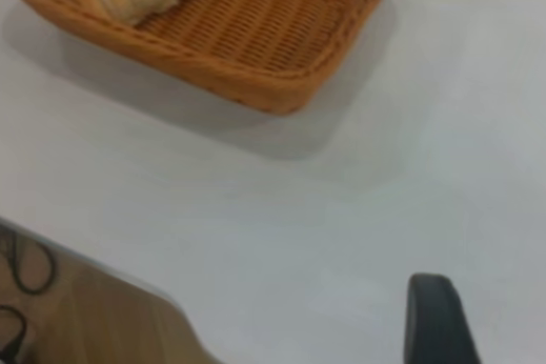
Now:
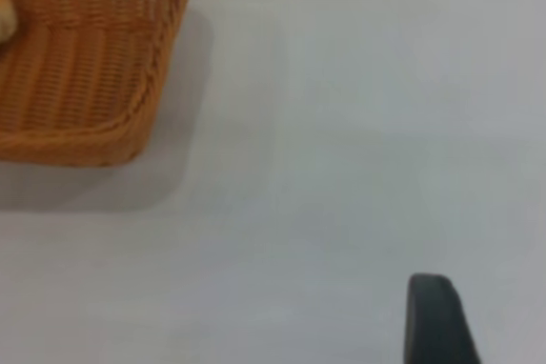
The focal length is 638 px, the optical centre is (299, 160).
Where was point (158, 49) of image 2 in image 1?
[352, 21]
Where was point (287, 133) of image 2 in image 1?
[439, 137]
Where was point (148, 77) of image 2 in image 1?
[336, 42]
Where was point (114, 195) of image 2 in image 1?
[265, 140]
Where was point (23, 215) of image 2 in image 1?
[185, 131]
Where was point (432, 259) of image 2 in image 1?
[545, 304]
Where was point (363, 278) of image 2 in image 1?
[469, 296]
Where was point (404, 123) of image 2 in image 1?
out of view
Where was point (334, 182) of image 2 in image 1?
[469, 198]
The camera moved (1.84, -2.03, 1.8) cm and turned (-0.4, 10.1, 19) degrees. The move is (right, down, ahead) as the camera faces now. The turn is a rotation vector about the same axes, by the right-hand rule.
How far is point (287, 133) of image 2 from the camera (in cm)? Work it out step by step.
Match in image 1: (439, 137)
Lens distortion: small
Without the rotation = (439, 137) rotated by (0.4, -10.1, -19) degrees = (311, 108)
Disparity in y = 108 − 133 = -25 px
Pixels from centre = 108 − 160 = -52 px
Depth = (focal length × move down − pixels from centre × move ahead) ÷ disparity = (638 × (-2.03) − (-52) × 1.8) ÷ (-25) = (-1295.14 − (-93.6)) ÷ (-25) = -1201.54 ÷ (-25) = 48.1 cm
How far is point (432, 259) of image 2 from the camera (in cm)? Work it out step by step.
Match in image 1: (545, 304)
Lens distortion: small
Without the rotation = (545, 304) rotated by (0.4, -10.1, -19) degrees = (455, 227)
Disparity in y = 227 − 259 = -32 px
Pixels from centre = 227 − 160 = 67 px
Depth = (focal length × move down − pixels from centre × move ahead) ÷ disparity = (638 × (-2.03) − 67 × 1.8) ÷ (-32) = (-1295.14 − 120.6) ÷ (-32) = -1415.74 ÷ (-32) = 44.2 cm
